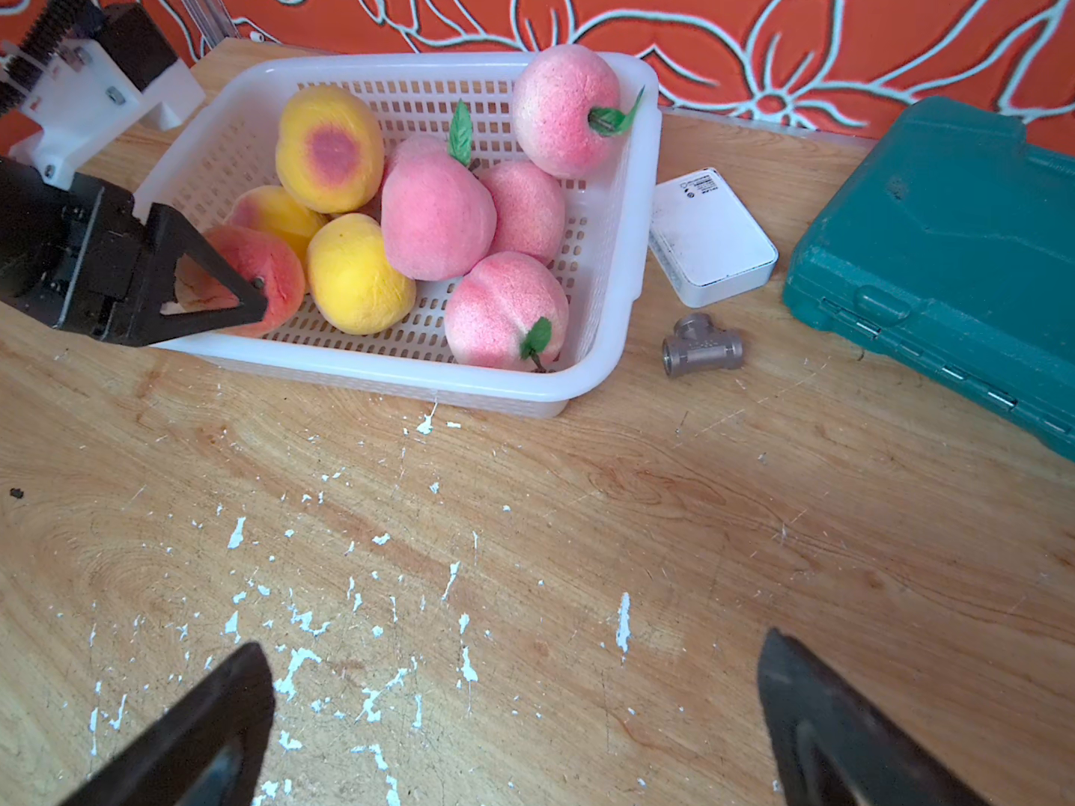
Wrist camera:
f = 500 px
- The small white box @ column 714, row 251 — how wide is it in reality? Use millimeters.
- Around 75 mm, I'd say.
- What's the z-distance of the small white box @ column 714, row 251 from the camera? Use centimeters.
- It's 36.6 cm away.
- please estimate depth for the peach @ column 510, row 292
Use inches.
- Looks like 12.0 in.
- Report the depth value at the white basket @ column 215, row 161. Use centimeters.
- Somewhere near 40.6 cm.
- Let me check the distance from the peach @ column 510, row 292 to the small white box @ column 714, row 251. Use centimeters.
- Close to 16.5 cm.
